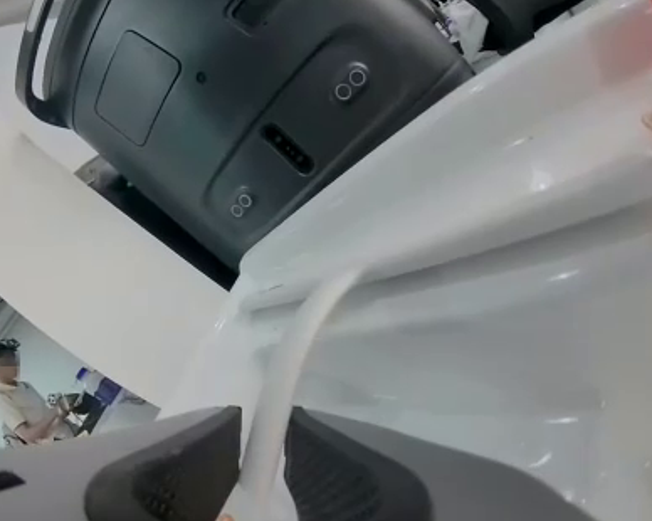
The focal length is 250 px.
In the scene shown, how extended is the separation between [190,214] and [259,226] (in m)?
0.131

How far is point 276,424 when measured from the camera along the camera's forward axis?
0.090 m

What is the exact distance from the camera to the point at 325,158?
0.349 meters

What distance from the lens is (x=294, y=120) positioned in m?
0.320

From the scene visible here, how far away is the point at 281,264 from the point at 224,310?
0.078 meters

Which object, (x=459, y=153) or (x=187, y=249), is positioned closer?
(x=459, y=153)

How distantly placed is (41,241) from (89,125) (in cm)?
22.8

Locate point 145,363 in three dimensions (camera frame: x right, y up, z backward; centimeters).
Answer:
(-26.7, -15.5, -30.0)

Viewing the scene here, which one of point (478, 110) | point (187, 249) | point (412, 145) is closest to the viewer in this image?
point (478, 110)

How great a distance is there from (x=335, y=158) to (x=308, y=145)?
0.041 meters

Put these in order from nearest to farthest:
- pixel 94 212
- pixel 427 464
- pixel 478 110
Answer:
pixel 427 464, pixel 478 110, pixel 94 212

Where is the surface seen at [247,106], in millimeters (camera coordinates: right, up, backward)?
(-97, 211, -308)

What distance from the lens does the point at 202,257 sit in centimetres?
47.0

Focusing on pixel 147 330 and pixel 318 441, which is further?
pixel 147 330

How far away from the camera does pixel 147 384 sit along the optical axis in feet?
0.952

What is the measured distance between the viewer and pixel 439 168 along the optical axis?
110 mm

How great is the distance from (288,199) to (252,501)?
36.2cm

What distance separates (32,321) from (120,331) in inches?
5.31

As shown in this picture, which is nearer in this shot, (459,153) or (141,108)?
(459,153)

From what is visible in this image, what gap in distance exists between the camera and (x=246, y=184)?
1.211 feet

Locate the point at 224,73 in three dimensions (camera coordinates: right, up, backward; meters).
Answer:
(-0.121, 0.253, -0.281)

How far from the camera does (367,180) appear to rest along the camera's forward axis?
0.149m

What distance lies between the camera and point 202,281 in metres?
0.419
